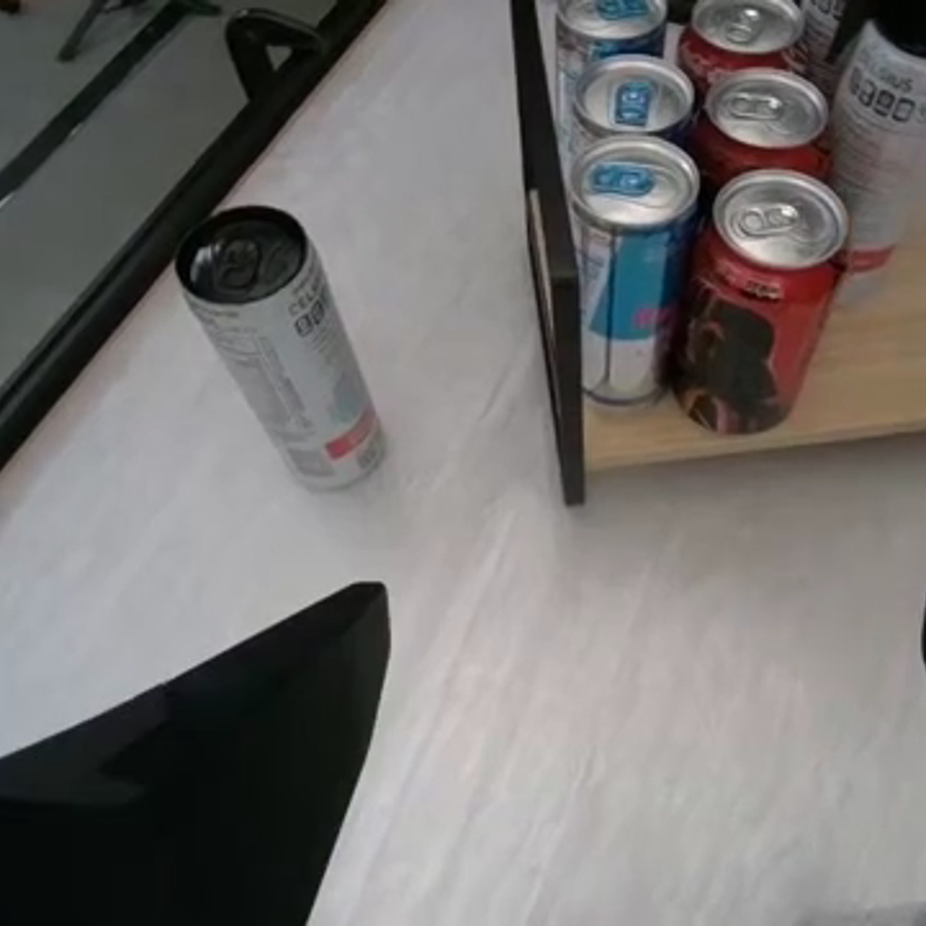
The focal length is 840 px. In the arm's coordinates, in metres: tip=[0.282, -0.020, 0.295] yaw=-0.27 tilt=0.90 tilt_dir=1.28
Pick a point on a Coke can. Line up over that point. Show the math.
Coke can: pixel (747, 47)
Spot straight below the gripper: (580, 873)
Gap right in the picture ≈ 0.073 m
Gap up in the picture ≈ 0.331 m
Picture right, in the arm's axes = (cos(yaw), sin(yaw)) = (cos(-0.27), sin(-0.27)) = (0.964, -0.267)
Picture up, in the arm's axes = (-sin(yaw), cos(yaw)) = (0.267, 0.964)
Move = gap right × picture right + gap up × picture up = 0.073 × (0.964, -0.267) + 0.331 × (0.267, 0.964) = (0.159, 0.300) m
Goal = tip + move = (0.282, -0.020) + (0.159, 0.300) = (0.441, 0.280) m
Distance to move = √(0.159² + 0.300²) = 0.340 m
Lined up before moving (within 0.02 m)? 0.340 ≥ 0.02, so no
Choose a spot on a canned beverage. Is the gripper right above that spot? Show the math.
Canned beverage: pixel (248, 266)
Spot straight below the gripper: (580, 873)
Gap right in the picture ≈ -0.139 m
Gap up in the picture ≈ 0.205 m
Picture right, in the arm's axes = (cos(yaw), sin(yaw)) = (cos(-0.27), sin(-0.27)) = (0.964, -0.267)
Picture up, in the arm's axes = (-sin(yaw), cos(yaw)) = (0.267, 0.964)
Move = gap right × picture right + gap up × picture up = -0.139 × (0.964, -0.267) + 0.205 × (0.267, 0.964) = (-0.079, 0.235) m
Goal = tip + move = (0.282, -0.020) + (-0.079, 0.235) = (0.203, 0.215) m
Distance to move = √((-0.079)² + 0.235²) = 0.248 m
Lined up (within 0.02 m)? 0.248 ≥ 0.02, so no
